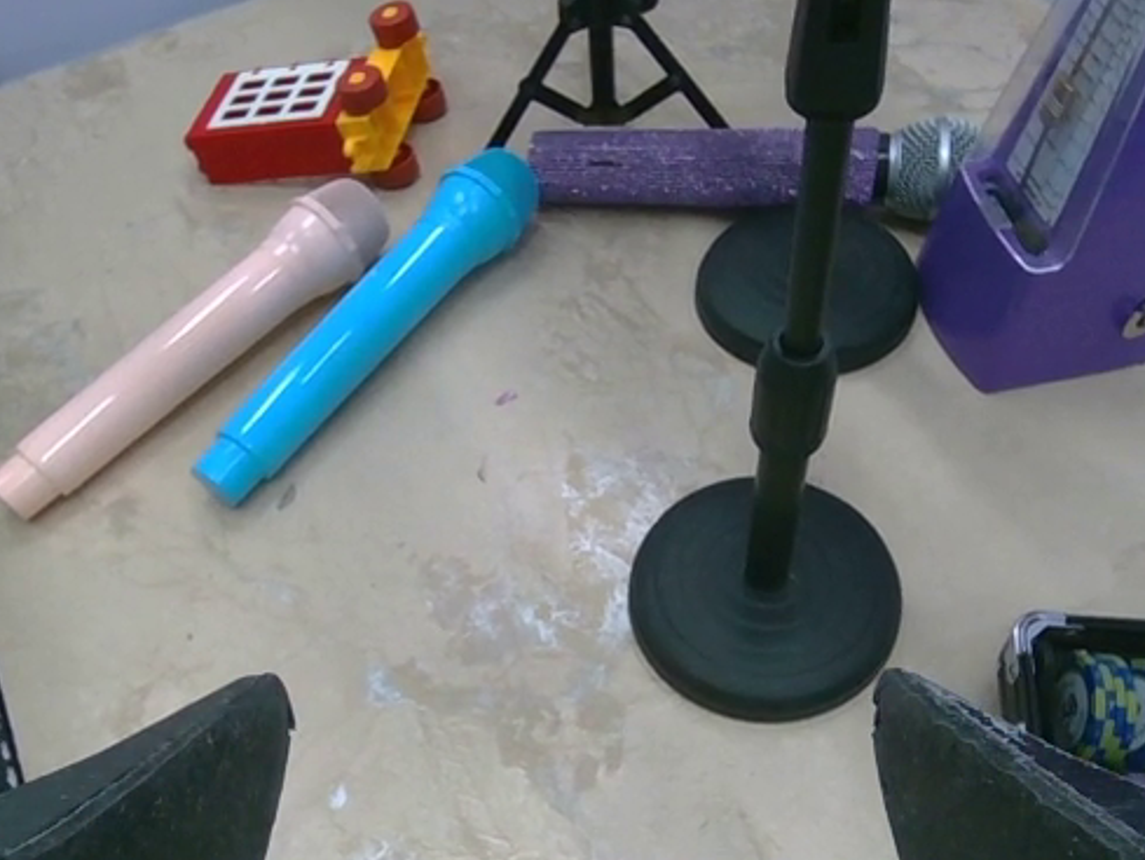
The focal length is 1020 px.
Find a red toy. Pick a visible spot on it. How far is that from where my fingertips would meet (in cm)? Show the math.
Where the fingertips would meet: at (572, 752), depth ~ 14.8 cm
Red toy: at (293, 123), depth ~ 55.6 cm
Forward = object depth - fingertip depth = 55.6 - 14.8 = 40.8 cm
Right of the fingertips ~ -15.9 cm
Down from the fingertips ~ -27.3 cm
Straight-line distance = sqrt(forward**2 + right**2 + down**2) = sqrt(40.8**2 + (-15.9)**2 + (-27.3)**2) = 51.6 cm
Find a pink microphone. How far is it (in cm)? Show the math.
Pixel: (321, 247)
Edge pixels: (15, 512), (374, 197)
Span in pixels = sqrt((374 - 15)**2 + (512 - 197)**2) = 478 px
Actual span ~ 23.0 cm
Distance = focal length * actual span / span in pixels = 1020 * 23.0 / 478 = 49.1 cm
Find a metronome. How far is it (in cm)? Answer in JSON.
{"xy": [1073, 242], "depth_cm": 41.5}
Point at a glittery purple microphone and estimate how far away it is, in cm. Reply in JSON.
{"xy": [680, 169], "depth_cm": 52.8}
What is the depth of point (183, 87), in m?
0.655
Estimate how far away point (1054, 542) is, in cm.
42.7
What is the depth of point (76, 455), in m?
0.461
